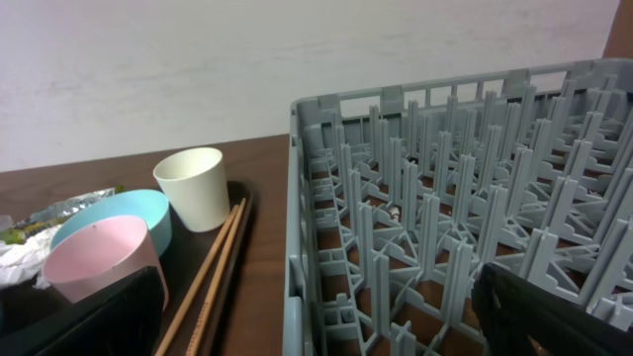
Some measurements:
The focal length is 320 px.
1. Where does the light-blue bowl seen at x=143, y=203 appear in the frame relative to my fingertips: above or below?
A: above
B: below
A
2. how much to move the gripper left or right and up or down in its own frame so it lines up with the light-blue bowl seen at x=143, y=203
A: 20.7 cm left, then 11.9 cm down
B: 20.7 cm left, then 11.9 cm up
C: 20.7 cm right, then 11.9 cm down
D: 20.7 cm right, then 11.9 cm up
A
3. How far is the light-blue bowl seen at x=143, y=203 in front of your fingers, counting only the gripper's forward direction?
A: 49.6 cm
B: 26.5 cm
B
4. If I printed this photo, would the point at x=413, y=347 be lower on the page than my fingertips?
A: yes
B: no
A
